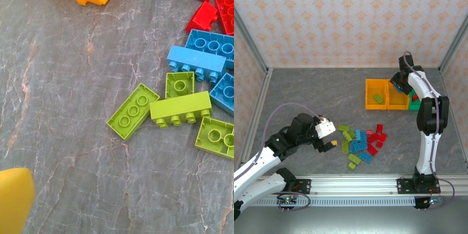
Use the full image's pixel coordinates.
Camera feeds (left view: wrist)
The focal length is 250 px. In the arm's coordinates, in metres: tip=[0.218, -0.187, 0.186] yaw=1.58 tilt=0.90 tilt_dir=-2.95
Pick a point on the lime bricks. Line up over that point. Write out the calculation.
Lime bricks: at (180, 108)
Going straight down, the gripper lands at: (197, 192)
Offset right in the picture ≈ -0.008 m
Offset up in the picture ≈ 0.080 m
Picture right, in the arm's axes = (cos(yaw), sin(yaw)) = (cos(1.58), sin(1.58)) = (-0.009, 1.000)
Picture up, in the arm's axes = (-sin(yaw), cos(yaw)) = (-1.000, -0.009)
Move = offset right * picture right + offset up * picture up = -0.008 * (-0.009, 1.000) + 0.080 * (-1.000, -0.009) = (-0.080, -0.009) m
Goal = tip + move = (0.218, -0.187) + (-0.080, -0.009) = (0.138, -0.196) m
Length of the move = sqrt((-0.080)^2 + (-0.009)^2) = 0.081 m
Already lined up (within 0.02 m)? 0.081 >= 0.02, so no
